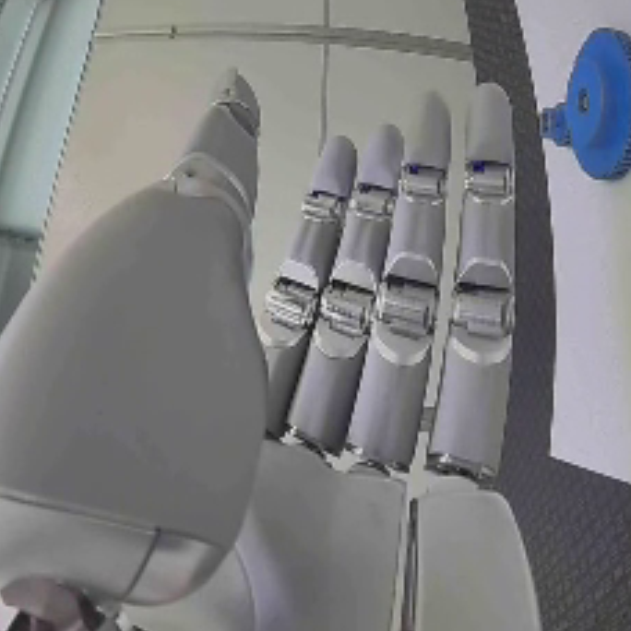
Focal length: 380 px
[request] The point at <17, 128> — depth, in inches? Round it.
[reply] 52 in
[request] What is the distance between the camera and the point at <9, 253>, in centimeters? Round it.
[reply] 130 cm
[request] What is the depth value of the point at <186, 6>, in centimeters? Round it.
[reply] 99 cm
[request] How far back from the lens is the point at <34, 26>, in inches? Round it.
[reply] 52 in
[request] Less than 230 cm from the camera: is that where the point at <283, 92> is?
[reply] yes
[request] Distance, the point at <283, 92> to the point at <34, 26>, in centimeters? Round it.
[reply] 159 cm
